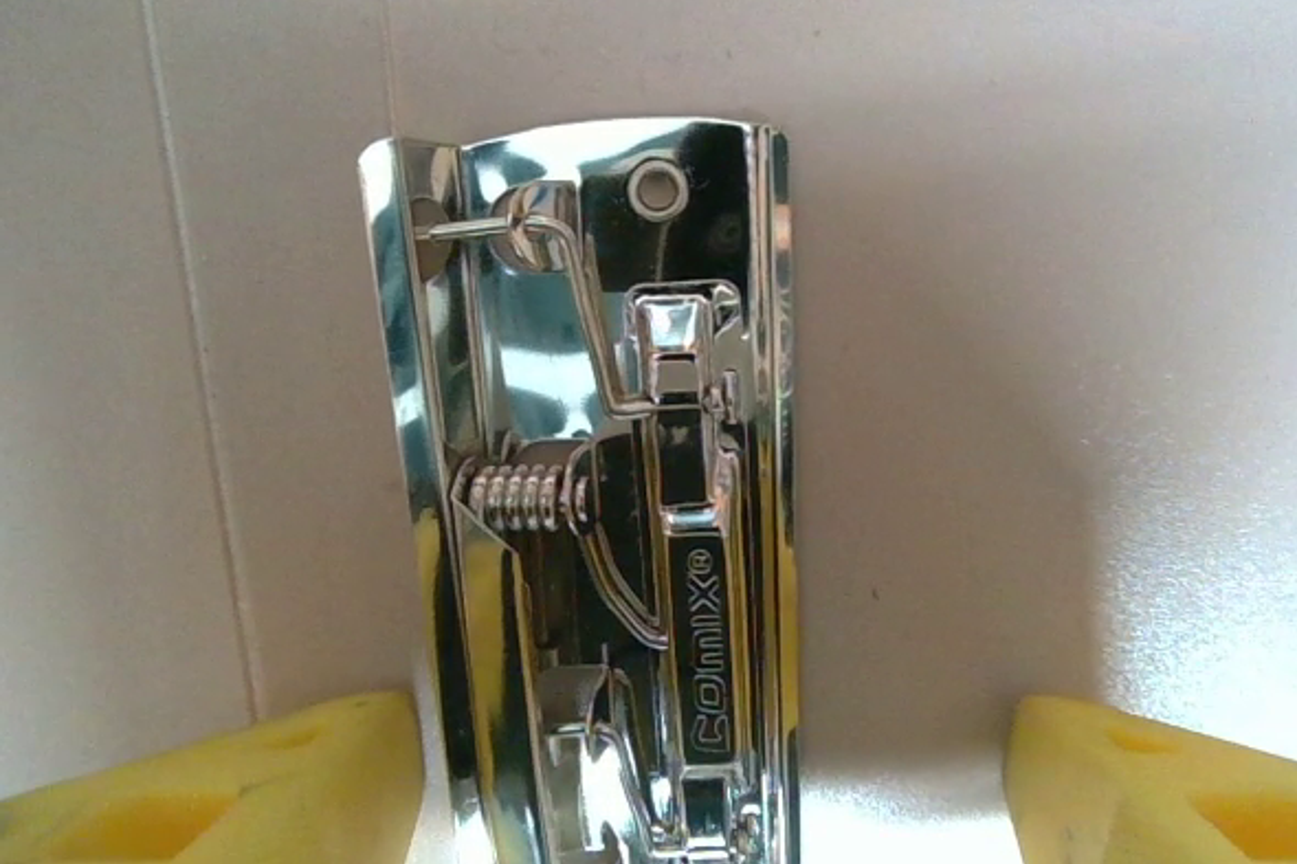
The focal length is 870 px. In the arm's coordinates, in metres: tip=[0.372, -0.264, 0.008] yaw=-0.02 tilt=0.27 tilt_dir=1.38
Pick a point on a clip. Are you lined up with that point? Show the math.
Clip: at (605, 548)
Going straight down, the gripper lands at: (712, 737)
Error right in the image: about -0.011 m
Error up in the image: about 0.023 m
Image right, in the arm's axes = (cos(yaw), sin(yaw)) = (cos(-0.02), sin(-0.02)) = (1.000, -0.020)
Image up, in the arm's axes = (-sin(yaw), cos(yaw)) = (0.020, 1.000)
Move = error right * image right + error up * image up = -0.011 * (1.000, -0.020) + 0.023 * (0.020, 1.000) = (-0.011, 0.023) m
Goal = tip + move = (0.372, -0.264) + (-0.011, 0.023) = (0.361, -0.241) m
Distance to move = sqrt((-0.011)^2 + 0.023^2) = 0.025 m
Lined up (within 0.02 m)? 0.025 >= 0.02, so no
